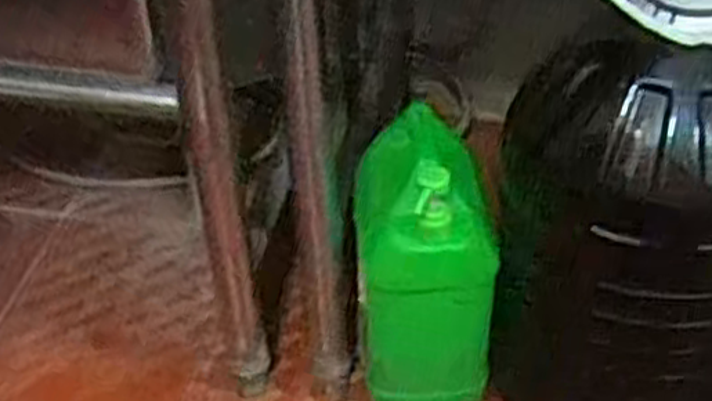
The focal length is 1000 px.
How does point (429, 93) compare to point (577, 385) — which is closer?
point (577, 385)

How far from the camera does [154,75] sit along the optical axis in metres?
0.85

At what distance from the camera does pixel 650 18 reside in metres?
0.70

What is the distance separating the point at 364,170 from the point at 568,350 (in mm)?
287

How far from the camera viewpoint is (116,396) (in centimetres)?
108.1

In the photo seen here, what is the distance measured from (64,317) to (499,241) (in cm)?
54.4

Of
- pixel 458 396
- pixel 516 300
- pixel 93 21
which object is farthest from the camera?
pixel 458 396

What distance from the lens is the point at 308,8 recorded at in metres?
0.75

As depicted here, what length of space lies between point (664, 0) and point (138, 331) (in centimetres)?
69.8

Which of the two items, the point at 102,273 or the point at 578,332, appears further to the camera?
the point at 102,273

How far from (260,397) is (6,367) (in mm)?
276

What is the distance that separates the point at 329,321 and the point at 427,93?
33.4 centimetres

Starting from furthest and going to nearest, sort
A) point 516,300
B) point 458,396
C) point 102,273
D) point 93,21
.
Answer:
1. point 102,273
2. point 458,396
3. point 516,300
4. point 93,21

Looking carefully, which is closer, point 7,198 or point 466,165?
point 466,165

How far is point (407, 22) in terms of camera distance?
98.5 cm

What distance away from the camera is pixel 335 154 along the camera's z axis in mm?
886

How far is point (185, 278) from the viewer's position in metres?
1.19

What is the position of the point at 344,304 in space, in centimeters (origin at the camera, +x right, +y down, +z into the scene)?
(-1.1, 10.5, 100.5)

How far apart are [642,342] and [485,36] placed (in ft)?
1.10

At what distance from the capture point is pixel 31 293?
1180 millimetres

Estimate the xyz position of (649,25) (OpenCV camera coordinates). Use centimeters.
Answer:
(21.0, -12.6, 70.4)

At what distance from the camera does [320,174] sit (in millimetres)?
889

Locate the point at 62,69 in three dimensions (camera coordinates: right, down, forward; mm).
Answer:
(-241, -108, 849)
